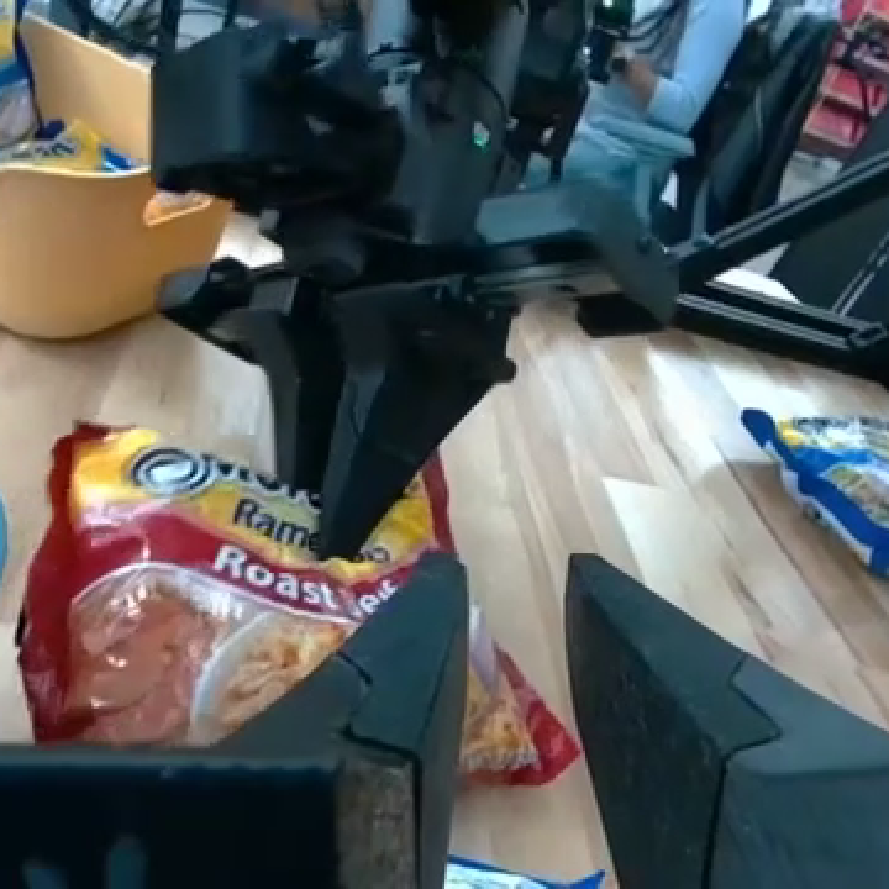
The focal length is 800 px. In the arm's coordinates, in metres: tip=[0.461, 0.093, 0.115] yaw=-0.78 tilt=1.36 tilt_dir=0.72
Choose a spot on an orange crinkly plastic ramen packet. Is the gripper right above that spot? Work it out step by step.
Orange crinkly plastic ramen packet: at (191, 613)
Spot straight below the gripper: below the image
Error right in the image ~ -0.051 m
Error up in the image ~ 0.053 m
Image right, in the arm's axes = (cos(yaw), sin(yaw)) = (cos(-0.78), sin(-0.78)) = (0.711, -0.703)
Image up, in the arm's axes = (-sin(yaw), cos(yaw)) = (0.703, 0.711)
Move = error right * image right + error up * image up = -0.051 * (0.711, -0.703) + 0.053 * (0.703, 0.711) = (0.001, 0.074) m
Target = tip + move = (0.461, 0.093) + (0.001, 0.074) = (0.462, 0.167) m
Length of the move = sqrt(0.001**2 + 0.074**2) = 0.074 m
Lined up (within 0.02 m)? 0.074 >= 0.02, so no
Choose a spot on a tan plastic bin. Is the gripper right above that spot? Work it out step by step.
Tan plastic bin: at (55, 262)
Spot straight below the gripper: below the image
Error right in the image ~ -0.145 m
Error up in the image ~ 0.208 m
Image right, in the arm's axes = (cos(yaw), sin(yaw)) = (cos(-0.78), sin(-0.78)) = (0.711, -0.703)
Image up, in the arm's axes = (-sin(yaw), cos(yaw)) = (0.703, 0.711)
Move = error right * image right + error up * image up = -0.145 * (0.711, -0.703) + 0.208 * (0.703, 0.711) = (0.043, 0.250) m
Target = tip + move = (0.461, 0.093) + (0.043, 0.250) = (0.504, 0.343) m
Length of the move = sqrt(0.043**2 + 0.250**2) = 0.254 m
Lined up (within 0.02 m)? 0.254 >= 0.02, so no
